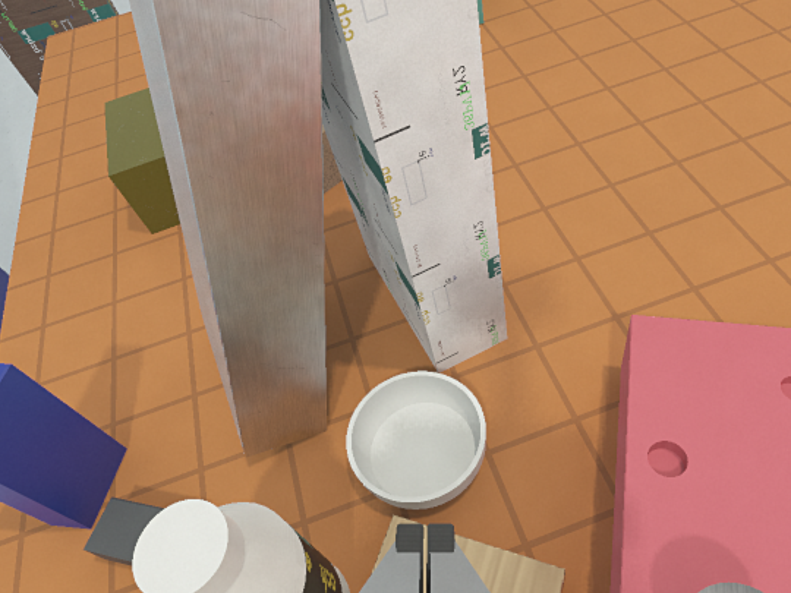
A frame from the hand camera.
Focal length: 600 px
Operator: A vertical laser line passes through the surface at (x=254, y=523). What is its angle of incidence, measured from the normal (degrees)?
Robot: 60
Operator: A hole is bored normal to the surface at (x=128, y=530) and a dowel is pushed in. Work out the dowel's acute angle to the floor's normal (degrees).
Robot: 0
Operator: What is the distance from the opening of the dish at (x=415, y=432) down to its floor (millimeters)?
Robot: 21
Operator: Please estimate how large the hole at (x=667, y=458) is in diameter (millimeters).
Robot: 15
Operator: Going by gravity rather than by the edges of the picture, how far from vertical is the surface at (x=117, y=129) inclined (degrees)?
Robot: 90
